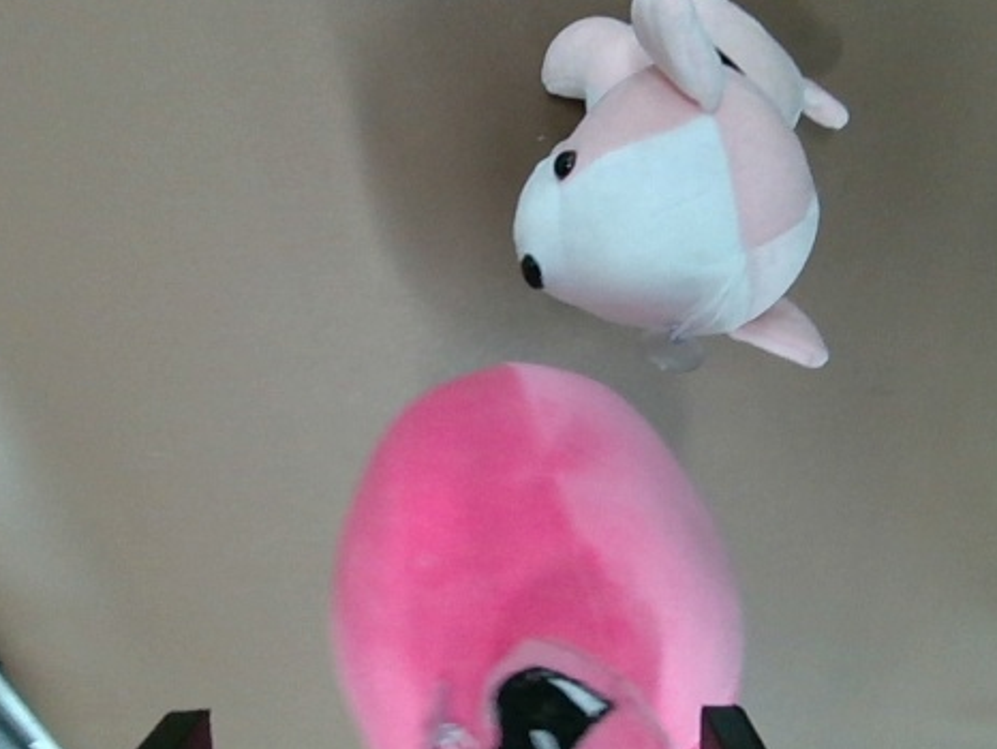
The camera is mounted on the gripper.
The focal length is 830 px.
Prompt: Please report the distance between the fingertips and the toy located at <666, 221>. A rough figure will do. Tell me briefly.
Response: Something like 187 mm.

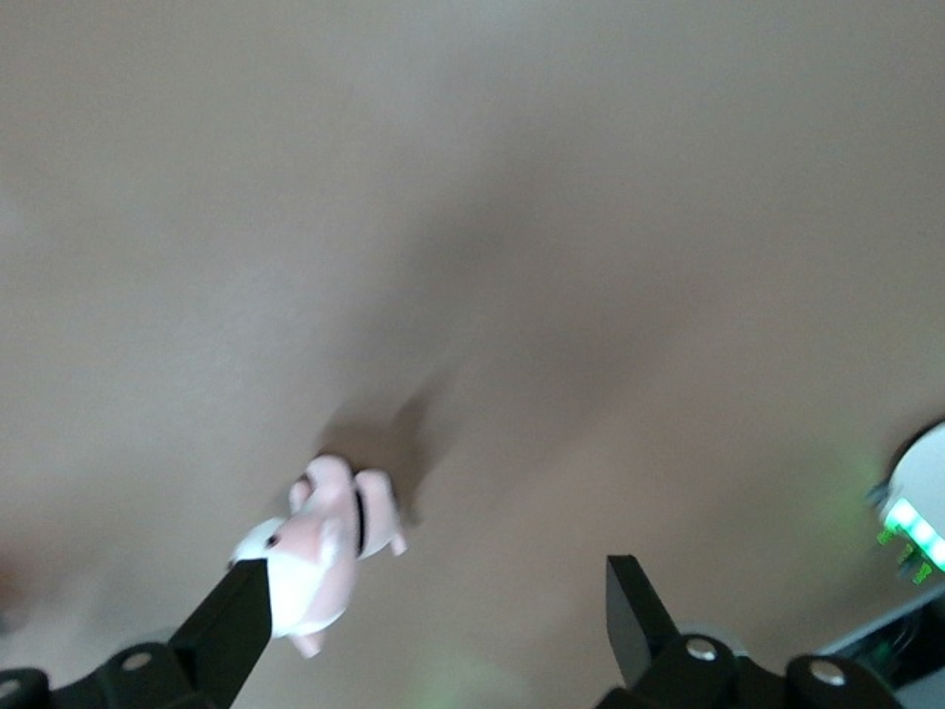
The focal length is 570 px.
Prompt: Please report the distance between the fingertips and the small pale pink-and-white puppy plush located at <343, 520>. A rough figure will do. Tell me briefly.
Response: Something like 414 mm.

